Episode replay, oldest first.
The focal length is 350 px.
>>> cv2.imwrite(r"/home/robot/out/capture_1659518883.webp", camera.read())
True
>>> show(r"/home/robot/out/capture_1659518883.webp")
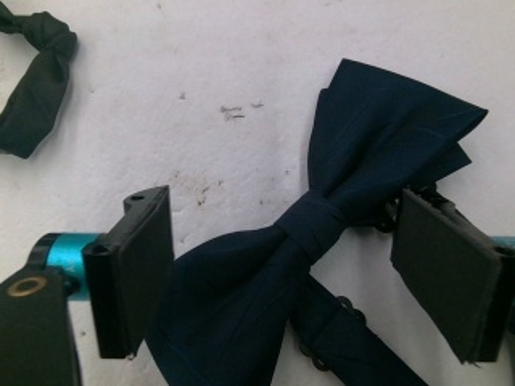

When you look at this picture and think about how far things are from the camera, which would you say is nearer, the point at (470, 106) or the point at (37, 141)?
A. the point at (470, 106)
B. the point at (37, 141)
A
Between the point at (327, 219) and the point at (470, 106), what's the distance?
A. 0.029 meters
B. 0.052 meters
B
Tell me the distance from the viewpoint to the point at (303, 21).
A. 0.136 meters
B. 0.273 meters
A
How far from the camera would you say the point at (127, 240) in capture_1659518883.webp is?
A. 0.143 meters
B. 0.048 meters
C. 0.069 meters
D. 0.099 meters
C
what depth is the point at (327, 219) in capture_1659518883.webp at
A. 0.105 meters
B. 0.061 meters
A
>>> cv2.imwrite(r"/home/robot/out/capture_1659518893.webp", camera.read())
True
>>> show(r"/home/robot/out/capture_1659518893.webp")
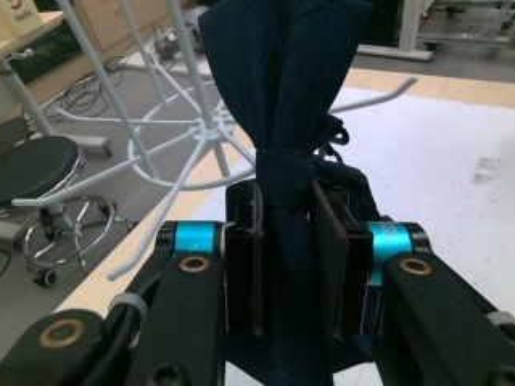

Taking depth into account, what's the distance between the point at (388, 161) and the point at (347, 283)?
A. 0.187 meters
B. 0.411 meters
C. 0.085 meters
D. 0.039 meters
B
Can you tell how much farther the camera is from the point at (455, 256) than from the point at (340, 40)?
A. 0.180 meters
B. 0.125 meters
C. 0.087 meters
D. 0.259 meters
D
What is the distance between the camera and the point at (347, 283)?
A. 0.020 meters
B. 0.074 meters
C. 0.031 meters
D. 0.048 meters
B
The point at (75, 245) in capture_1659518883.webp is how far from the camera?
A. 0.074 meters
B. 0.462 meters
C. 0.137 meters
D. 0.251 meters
A
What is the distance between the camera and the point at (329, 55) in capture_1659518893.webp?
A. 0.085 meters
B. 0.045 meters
A
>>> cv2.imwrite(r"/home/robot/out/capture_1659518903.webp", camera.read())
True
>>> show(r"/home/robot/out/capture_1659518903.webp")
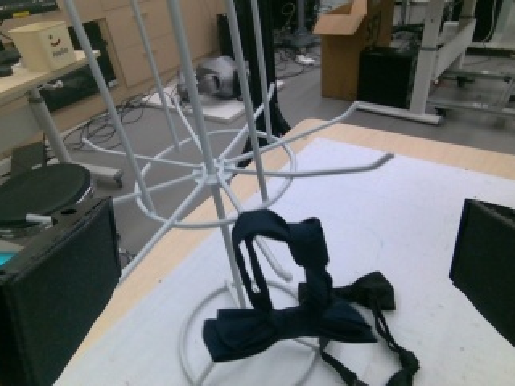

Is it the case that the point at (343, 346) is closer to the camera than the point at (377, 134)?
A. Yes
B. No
A
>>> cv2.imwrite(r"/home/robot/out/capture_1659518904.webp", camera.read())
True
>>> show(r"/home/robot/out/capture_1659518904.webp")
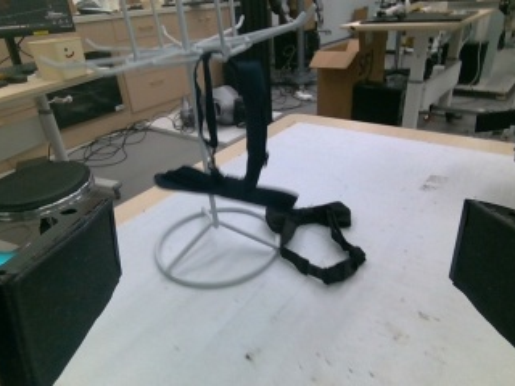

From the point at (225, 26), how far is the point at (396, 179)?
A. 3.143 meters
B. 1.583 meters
A
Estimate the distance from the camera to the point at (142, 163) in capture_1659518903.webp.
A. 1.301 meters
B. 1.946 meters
B
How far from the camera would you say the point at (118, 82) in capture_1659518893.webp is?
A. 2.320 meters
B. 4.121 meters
A
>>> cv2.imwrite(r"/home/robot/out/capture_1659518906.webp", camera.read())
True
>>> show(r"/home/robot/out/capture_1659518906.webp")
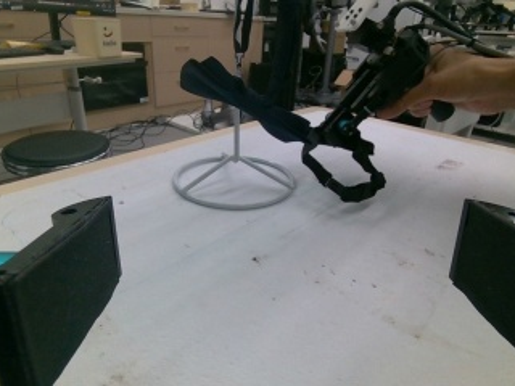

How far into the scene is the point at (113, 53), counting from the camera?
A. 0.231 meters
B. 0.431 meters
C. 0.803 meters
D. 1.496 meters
D
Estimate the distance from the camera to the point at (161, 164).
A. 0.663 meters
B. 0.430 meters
B
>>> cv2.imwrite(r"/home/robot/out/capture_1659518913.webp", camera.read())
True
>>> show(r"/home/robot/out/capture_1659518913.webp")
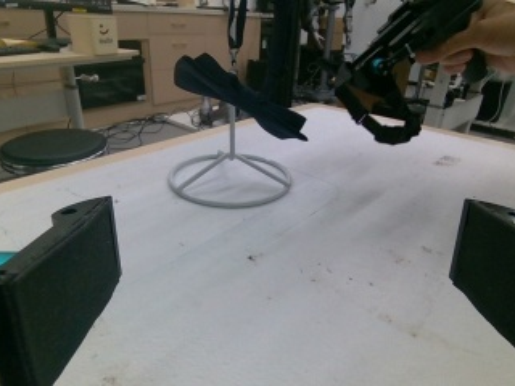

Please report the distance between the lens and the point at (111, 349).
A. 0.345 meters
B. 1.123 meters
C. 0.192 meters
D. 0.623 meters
C
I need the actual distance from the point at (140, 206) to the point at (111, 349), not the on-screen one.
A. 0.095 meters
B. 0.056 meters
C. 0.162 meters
C
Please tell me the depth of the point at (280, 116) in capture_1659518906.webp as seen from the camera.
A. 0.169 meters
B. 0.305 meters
B
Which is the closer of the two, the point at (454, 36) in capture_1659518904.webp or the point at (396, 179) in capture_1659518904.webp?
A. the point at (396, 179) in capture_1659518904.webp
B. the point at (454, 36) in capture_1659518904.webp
A
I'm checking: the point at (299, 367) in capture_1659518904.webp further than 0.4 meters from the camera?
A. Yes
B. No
B
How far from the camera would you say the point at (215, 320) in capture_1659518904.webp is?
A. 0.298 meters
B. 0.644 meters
A
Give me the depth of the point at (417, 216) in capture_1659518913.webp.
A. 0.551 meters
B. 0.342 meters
B
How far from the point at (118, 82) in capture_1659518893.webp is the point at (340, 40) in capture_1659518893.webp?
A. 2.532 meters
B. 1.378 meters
A
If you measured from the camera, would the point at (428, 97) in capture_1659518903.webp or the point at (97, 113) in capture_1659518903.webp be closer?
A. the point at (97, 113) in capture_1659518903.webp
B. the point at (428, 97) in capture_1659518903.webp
B
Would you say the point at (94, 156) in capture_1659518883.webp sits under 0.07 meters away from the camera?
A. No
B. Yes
A
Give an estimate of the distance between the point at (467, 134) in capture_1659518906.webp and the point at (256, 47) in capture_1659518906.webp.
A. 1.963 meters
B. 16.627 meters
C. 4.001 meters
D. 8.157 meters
A
